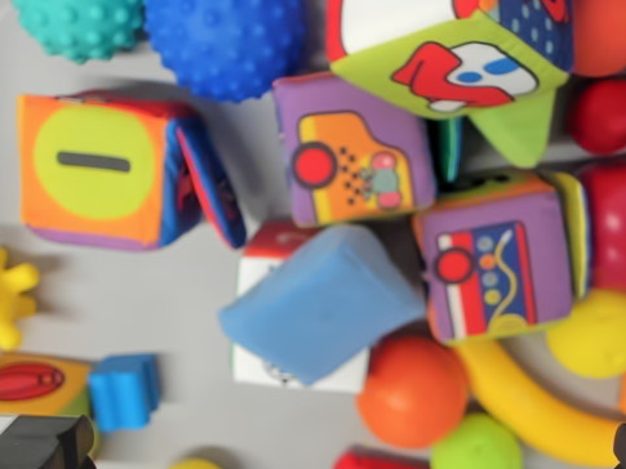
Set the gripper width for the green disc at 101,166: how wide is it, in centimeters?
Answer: approximately 6.8 cm
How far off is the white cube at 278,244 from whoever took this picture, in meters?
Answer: approximately 0.382 m
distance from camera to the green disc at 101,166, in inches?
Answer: approximately 14.0 in
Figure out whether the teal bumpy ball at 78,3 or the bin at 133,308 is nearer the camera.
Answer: the teal bumpy ball
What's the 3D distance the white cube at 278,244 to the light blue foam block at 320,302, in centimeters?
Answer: approximately 9.1 cm
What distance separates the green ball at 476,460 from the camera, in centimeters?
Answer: approximately 42.3 cm
